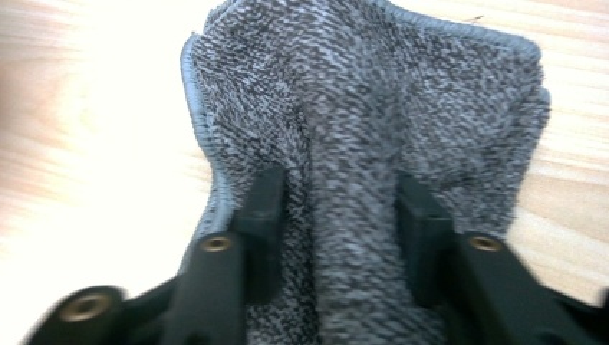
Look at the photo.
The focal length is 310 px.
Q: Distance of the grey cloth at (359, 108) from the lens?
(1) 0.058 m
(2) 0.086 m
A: (2) 0.086 m
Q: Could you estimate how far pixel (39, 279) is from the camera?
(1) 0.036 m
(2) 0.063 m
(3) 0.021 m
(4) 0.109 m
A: (4) 0.109 m
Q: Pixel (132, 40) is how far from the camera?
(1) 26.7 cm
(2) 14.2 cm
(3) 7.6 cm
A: (2) 14.2 cm
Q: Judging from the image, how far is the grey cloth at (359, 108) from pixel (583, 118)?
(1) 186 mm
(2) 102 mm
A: (2) 102 mm
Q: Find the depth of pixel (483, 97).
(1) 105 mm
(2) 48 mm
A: (1) 105 mm
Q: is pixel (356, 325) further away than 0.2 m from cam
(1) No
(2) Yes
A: (1) No
